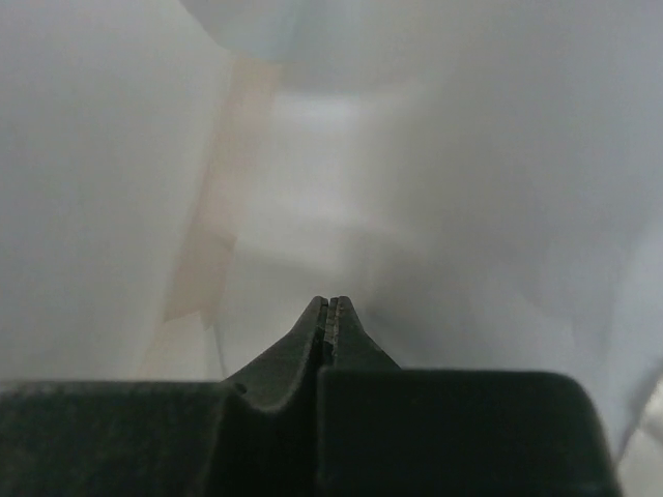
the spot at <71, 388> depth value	4 cm
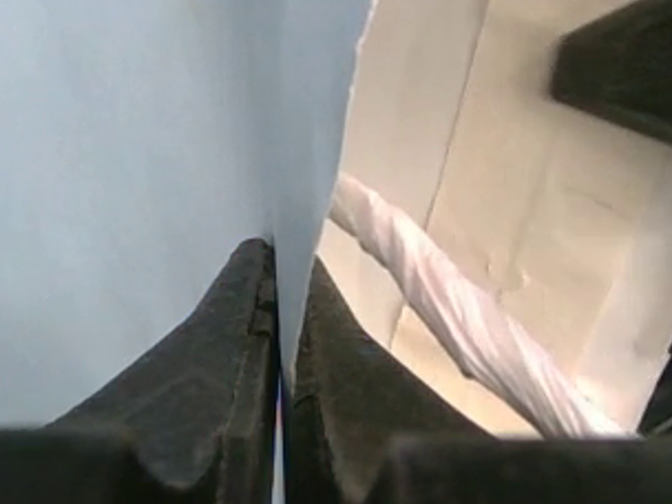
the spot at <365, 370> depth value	10 cm
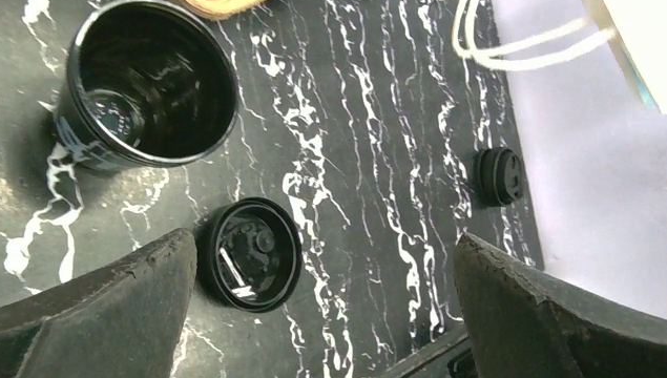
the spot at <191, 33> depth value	26 cm
